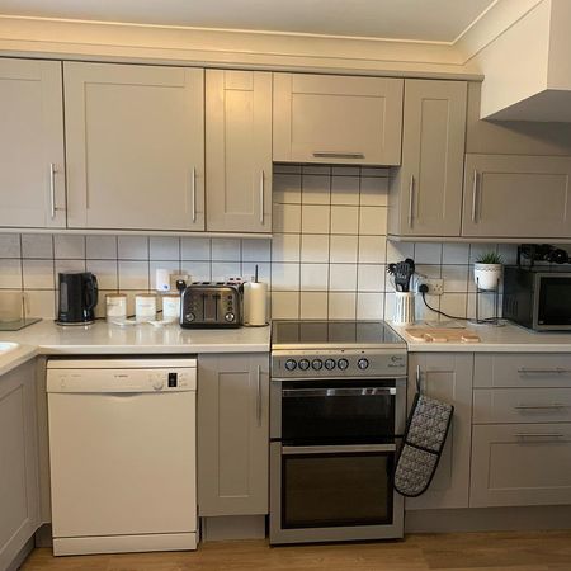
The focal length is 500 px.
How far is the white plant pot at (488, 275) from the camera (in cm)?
257.6
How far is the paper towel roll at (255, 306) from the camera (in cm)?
247.5
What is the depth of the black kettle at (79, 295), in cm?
243.8
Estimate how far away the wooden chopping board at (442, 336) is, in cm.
229.3
